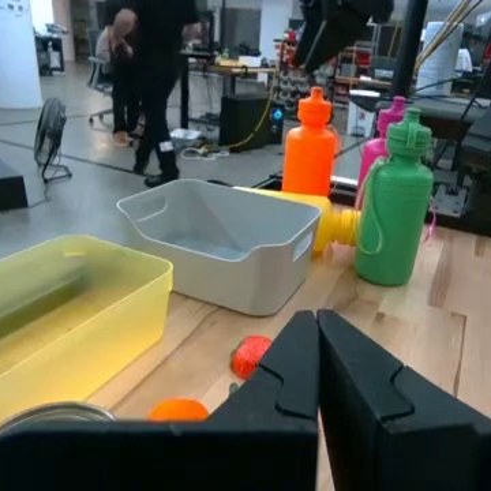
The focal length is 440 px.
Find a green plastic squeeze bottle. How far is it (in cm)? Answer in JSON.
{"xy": [398, 191], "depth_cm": 46.9}
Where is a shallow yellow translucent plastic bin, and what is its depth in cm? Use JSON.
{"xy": [7, 340], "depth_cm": 36.2}
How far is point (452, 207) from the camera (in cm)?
74.3
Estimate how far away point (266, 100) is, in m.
4.834
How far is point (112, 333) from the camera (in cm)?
32.4
